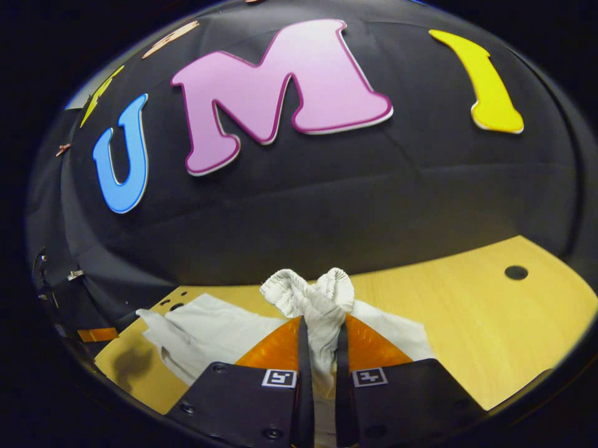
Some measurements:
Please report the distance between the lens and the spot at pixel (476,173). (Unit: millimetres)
The spot at pixel (476,173) appears at a camera distance of 252 mm.
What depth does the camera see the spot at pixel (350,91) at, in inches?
The distance between the lens and the spot at pixel (350,91) is 9.1 in.
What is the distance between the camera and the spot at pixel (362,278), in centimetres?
Relative to the camera, the spot at pixel (362,278) sits at a depth of 40.3 cm.
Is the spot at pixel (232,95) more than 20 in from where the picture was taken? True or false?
False
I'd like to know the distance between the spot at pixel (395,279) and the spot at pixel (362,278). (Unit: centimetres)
The spot at pixel (395,279) and the spot at pixel (362,278) sit about 7.4 cm from each other.
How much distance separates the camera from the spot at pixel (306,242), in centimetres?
From the viewpoint of this photo, the spot at pixel (306,242) is 37.7 cm away.
